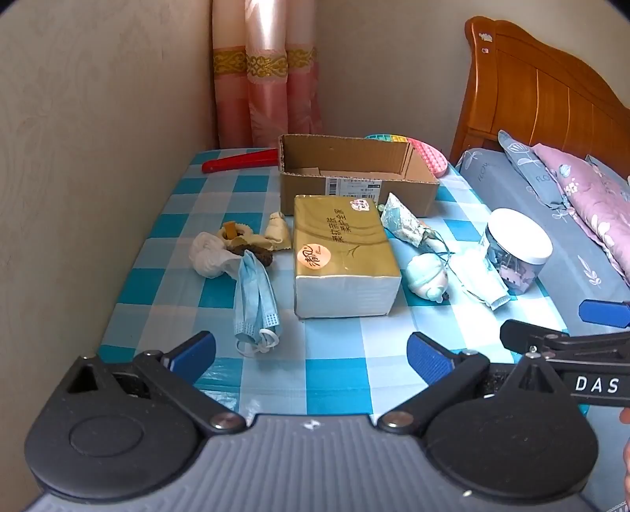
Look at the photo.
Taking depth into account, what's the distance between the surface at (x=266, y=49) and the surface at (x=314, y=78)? 596 millimeters
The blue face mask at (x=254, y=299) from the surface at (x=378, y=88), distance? 1168 millimeters
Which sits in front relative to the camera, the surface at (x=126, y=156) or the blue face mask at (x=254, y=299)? The blue face mask at (x=254, y=299)
